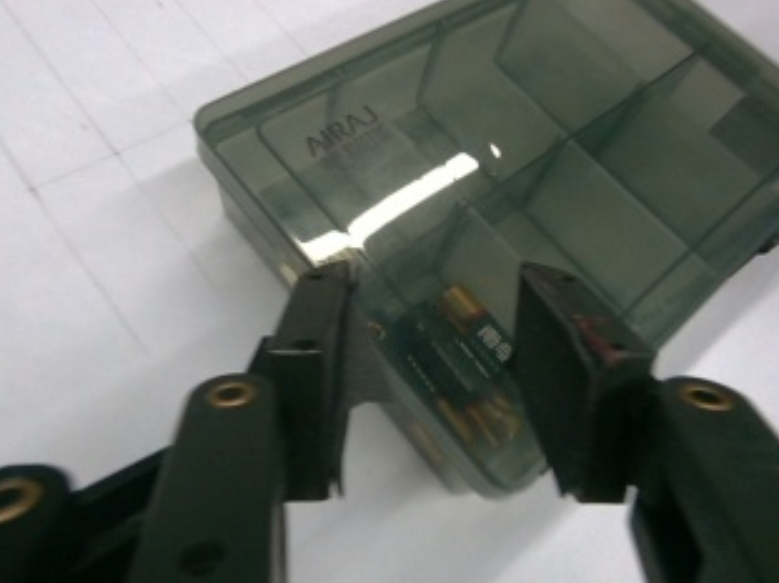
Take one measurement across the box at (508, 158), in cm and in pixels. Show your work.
Actual size ≈ 13.7 cm
Opposite edges: (382, 28), (675, 329)
Size in the image = sqrt((675 - 382)^2 + (329 - 28)^2) = 420 px
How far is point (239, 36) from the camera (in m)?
0.233
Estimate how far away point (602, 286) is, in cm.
20.3
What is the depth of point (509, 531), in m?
0.162
